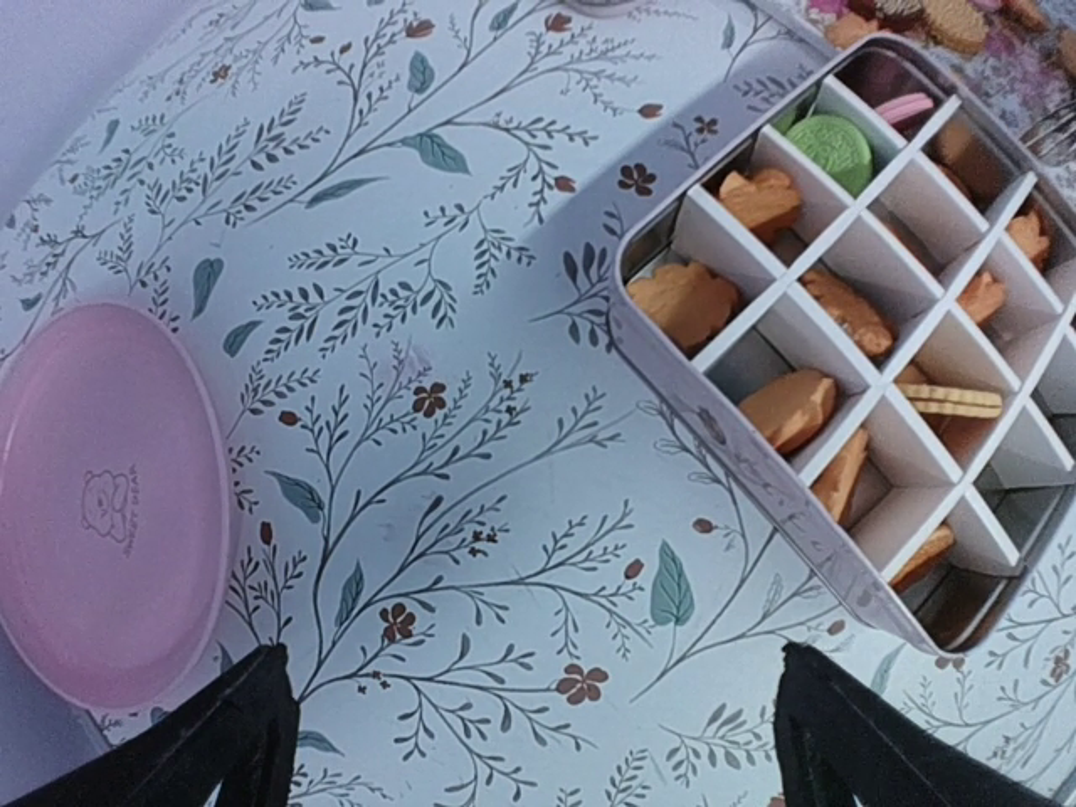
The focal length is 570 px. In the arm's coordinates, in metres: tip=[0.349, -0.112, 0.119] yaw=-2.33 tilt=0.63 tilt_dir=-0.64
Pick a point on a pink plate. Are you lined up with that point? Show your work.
Pink plate: at (113, 471)
Going straight down, the gripper lands at: (562, 587)
Error right in the image ≈ -0.218 m
Error up in the image ≈ 0.040 m
Image right, in the arm's axes = (cos(yaw), sin(yaw)) = (cos(-2.33), sin(-2.33)) = (-0.688, -0.725)
Image up, in the arm's axes = (-sin(yaw), cos(yaw)) = (0.725, -0.688)
Move = error right × image right + error up × image up = -0.218 × (-0.688, -0.725) + 0.040 × (0.725, -0.688) = (0.179, 0.131) m
New position = tip + move = (0.349, -0.112) + (0.179, 0.131) = (0.528, 0.019) m
Distance to move = √(0.179² + 0.131²) = 0.222 m
Lined up (within 0.02 m)? 0.222 ≥ 0.02, so no
